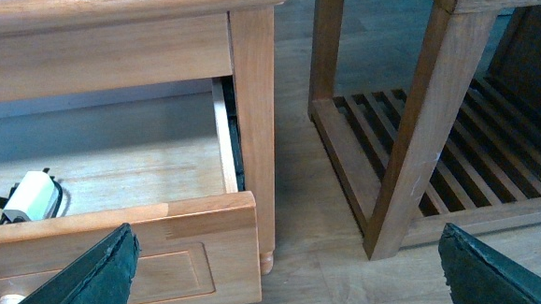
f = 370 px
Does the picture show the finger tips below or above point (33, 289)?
The finger tips appear above point (33, 289) in the picture.

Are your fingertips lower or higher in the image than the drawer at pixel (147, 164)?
The fingertips are lower in the image.

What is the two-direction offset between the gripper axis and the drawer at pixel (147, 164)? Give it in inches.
Go 4.9 inches left and 6.0 inches down.

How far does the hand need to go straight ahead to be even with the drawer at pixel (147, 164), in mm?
That'd be 276 millimetres.

